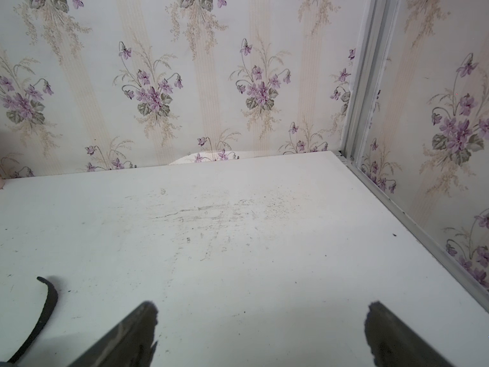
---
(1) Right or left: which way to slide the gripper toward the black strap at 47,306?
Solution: Should be left.
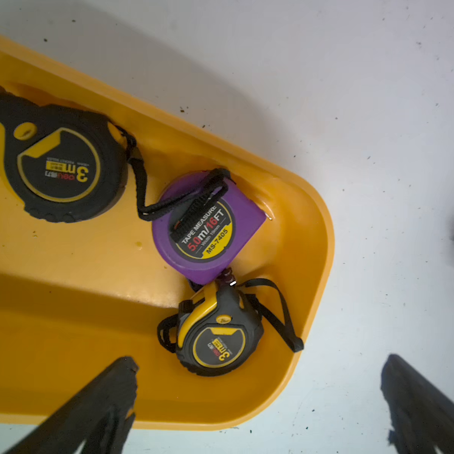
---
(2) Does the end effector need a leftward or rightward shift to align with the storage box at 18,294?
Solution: The answer is left.
